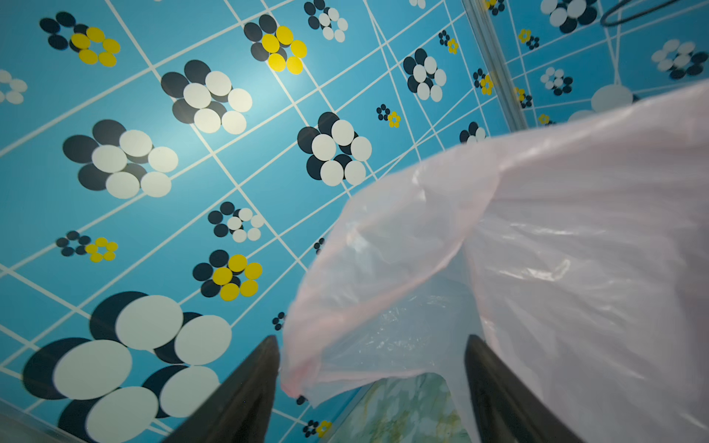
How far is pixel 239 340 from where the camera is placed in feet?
1.675

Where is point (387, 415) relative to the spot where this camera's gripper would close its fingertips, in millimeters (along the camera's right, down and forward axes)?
(39, 373, 440)

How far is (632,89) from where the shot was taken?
568 millimetres

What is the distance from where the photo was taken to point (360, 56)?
1.889 feet

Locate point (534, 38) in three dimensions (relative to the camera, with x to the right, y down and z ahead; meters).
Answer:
(0.424, -0.403, 0.643)

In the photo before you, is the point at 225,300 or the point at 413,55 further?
the point at 413,55

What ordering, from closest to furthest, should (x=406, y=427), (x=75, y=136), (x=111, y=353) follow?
(x=75, y=136), (x=111, y=353), (x=406, y=427)

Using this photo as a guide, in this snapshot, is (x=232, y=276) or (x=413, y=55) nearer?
(x=232, y=276)

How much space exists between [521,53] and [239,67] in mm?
714

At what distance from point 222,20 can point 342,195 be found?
385 millimetres

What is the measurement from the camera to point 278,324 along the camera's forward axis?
544 mm

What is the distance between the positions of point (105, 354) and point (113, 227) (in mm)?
200

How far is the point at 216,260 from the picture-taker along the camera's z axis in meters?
0.481

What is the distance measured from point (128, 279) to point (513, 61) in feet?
3.302

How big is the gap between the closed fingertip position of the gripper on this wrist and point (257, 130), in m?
0.498

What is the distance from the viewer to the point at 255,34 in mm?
480

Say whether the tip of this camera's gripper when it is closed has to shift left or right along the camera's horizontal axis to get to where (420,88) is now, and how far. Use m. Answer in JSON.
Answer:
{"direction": "right", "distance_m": 0.132}

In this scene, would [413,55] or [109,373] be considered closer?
[109,373]

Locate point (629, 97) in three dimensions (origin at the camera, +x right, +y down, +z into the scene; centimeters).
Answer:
(60.9, -23.6, 58.1)

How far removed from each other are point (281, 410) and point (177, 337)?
0.915 ft

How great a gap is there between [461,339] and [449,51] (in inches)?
28.43

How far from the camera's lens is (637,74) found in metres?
0.548

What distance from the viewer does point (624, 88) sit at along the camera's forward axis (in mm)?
577

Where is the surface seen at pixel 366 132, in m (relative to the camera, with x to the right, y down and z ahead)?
(-0.009, -0.165, 0.599)

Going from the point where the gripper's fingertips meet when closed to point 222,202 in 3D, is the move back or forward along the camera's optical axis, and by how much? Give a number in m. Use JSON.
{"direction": "forward", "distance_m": 0.383}

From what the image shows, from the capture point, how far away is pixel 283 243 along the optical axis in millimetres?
535

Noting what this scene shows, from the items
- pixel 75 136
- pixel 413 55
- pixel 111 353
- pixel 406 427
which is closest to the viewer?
pixel 75 136
